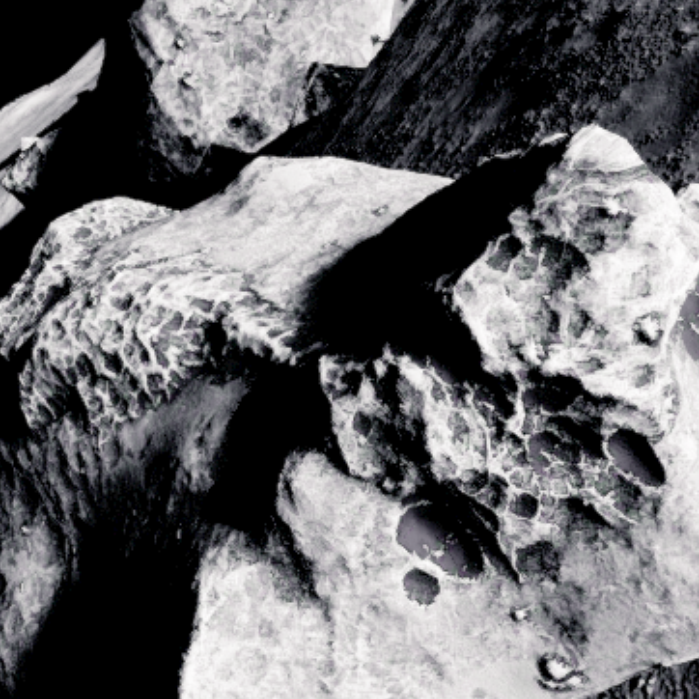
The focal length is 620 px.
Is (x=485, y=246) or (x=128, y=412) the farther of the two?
(x=128, y=412)

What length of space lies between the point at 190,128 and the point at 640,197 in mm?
13458

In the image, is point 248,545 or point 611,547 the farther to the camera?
point 248,545

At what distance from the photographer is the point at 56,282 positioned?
196 inches

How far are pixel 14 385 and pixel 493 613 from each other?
378 centimetres

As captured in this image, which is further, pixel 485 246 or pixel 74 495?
pixel 74 495

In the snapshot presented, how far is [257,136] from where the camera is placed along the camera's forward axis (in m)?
13.5

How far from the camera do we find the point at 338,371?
8.30ft

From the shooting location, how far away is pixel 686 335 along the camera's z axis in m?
2.62

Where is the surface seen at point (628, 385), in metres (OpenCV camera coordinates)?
(0.89, 0.11, 2.05)

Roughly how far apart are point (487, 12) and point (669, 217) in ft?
35.9

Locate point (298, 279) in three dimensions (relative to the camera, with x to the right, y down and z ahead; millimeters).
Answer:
(-313, -431, 3648)

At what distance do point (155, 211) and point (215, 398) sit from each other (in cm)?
371

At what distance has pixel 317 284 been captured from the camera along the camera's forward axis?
350 centimetres

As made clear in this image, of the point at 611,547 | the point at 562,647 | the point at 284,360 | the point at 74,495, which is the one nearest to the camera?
the point at 611,547

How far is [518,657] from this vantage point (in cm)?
257

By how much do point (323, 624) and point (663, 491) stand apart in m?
1.41

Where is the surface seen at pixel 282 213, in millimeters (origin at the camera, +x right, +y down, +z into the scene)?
(-522, -1060, 4665)

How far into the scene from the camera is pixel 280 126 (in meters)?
13.1

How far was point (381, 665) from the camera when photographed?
264 cm

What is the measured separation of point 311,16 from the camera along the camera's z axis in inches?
504

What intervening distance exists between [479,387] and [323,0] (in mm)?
13085

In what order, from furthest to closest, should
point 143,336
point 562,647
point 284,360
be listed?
point 143,336 → point 284,360 → point 562,647
